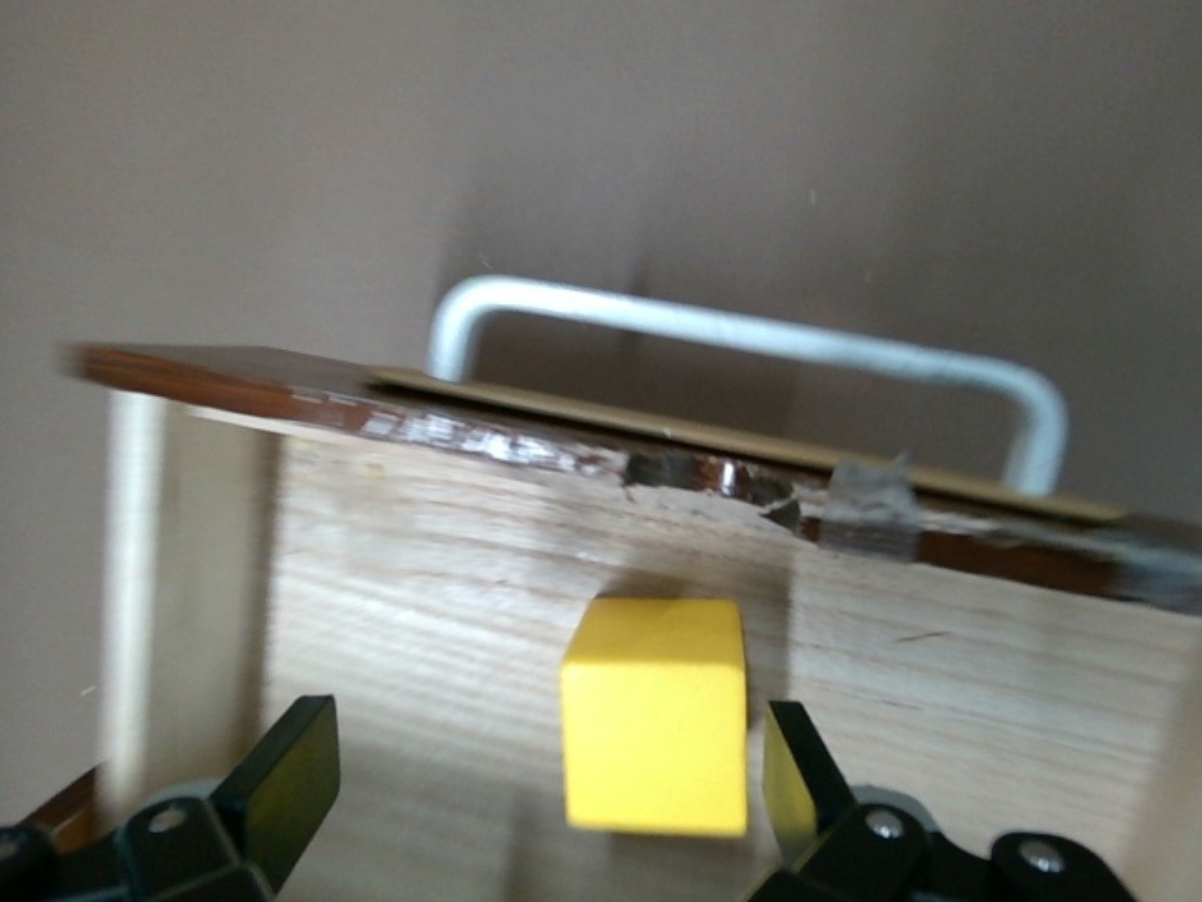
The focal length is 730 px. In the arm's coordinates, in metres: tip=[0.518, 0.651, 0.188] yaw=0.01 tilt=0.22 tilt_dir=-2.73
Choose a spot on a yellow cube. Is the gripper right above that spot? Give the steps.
Yellow cube: at (652, 671)
Going straight down, the gripper lands at: (593, 641)
Offset right in the picture ≈ 0.017 m
Offset up in the picture ≈ -0.004 m
Picture right, in the arm's axes = (cos(yaw), sin(yaw)) = (cos(0.01), sin(0.01)) = (1.000, 0.010)
Picture up, in the arm's axes = (-sin(yaw), cos(yaw)) = (-0.010, 1.000)
Move = offset right × picture right + offset up × picture up = 0.017 × (1.000, 0.010) + (-0.004) × (-0.010, 1.000) = (0.017, -0.004) m
Goal = tip + move = (0.518, 0.651) + (0.017, -0.004) = (0.535, 0.647) m
Distance to move = √(0.017² + (-0.004)²) = 0.017 m
Lined up (within 0.02 m)? 0.017 < 0.02, so yes
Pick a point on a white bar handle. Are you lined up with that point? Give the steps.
White bar handle: at (1037, 446)
Going straight down, the gripper lands at: (593, 641)
Offset right in the picture ≈ 0.114 m
Offset up in the picture ≈ 0.055 m
Picture right, in the arm's axes = (cos(yaw), sin(yaw)) = (cos(0.01), sin(0.01)) = (1.000, 0.010)
Picture up, in the arm's axes = (-sin(yaw), cos(yaw)) = (-0.010, 1.000)
Move = offset right × picture right + offset up × picture up = 0.114 × (1.000, 0.010) + 0.055 × (-0.010, 1.000) = (0.113, 0.056) m
Goal = tip + move = (0.518, 0.651) + (0.113, 0.056) = (0.631, 0.707) m
Distance to move = √(0.113² + 0.056²) = 0.126 m
Lined up (within 0.02 m)? 0.126 ≥ 0.02, so no
